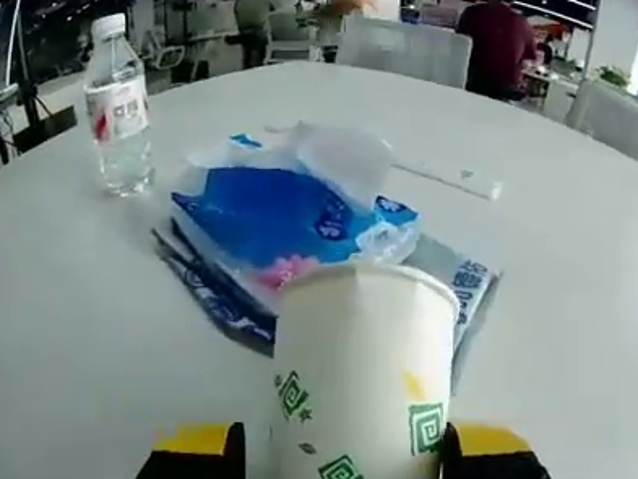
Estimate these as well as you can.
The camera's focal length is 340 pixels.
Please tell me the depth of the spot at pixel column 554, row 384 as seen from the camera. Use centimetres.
14.8 centimetres from the camera.
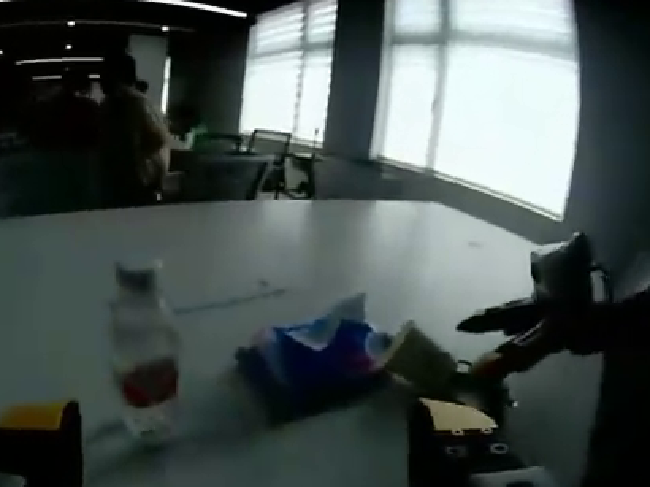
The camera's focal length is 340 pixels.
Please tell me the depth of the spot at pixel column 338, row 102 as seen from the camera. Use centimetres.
309.0 centimetres from the camera.
